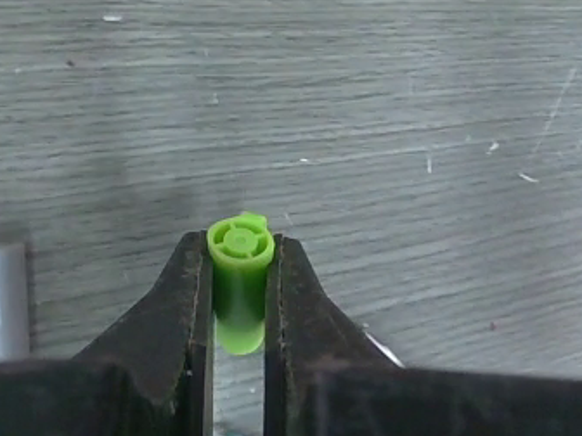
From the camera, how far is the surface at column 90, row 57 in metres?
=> 0.164 m.
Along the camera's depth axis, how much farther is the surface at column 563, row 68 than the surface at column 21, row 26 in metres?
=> 0.079 m.
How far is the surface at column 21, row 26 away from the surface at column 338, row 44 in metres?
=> 0.087 m.
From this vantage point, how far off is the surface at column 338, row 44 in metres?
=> 0.195 m.
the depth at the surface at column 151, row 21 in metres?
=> 0.170 m.
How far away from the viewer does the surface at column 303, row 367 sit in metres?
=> 0.080 m.
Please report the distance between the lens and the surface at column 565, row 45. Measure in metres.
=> 0.234 m.
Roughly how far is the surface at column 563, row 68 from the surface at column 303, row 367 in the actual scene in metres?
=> 0.192 m.
